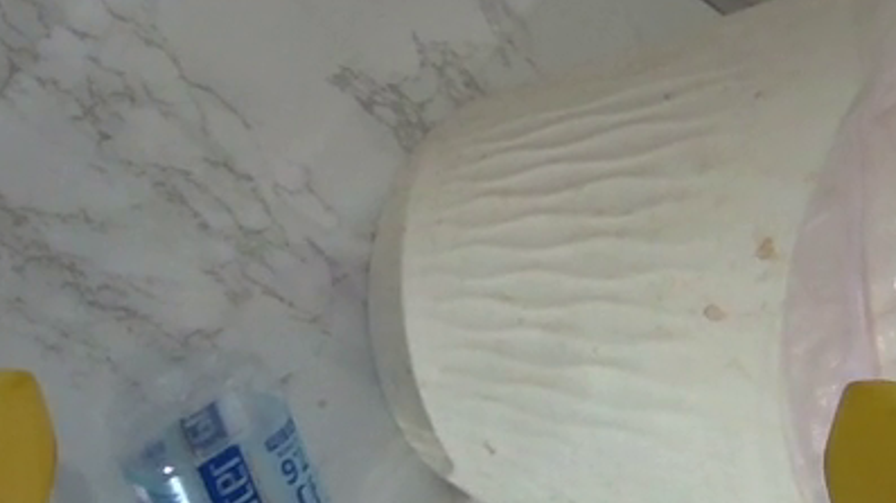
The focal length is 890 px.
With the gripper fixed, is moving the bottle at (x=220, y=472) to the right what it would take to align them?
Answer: yep
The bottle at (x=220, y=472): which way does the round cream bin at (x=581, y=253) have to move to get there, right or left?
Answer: left
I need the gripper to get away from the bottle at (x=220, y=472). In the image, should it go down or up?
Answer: up
